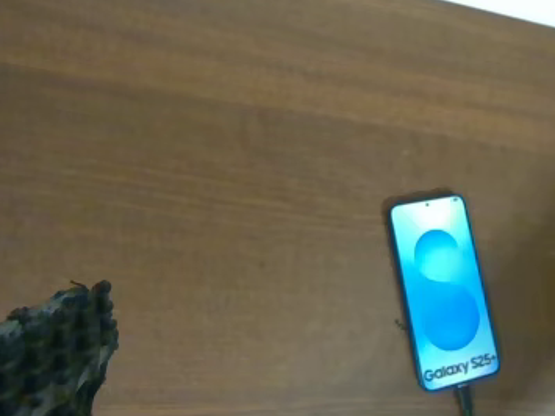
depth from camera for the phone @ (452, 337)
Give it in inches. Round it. 17 in
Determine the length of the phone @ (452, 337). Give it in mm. 158 mm
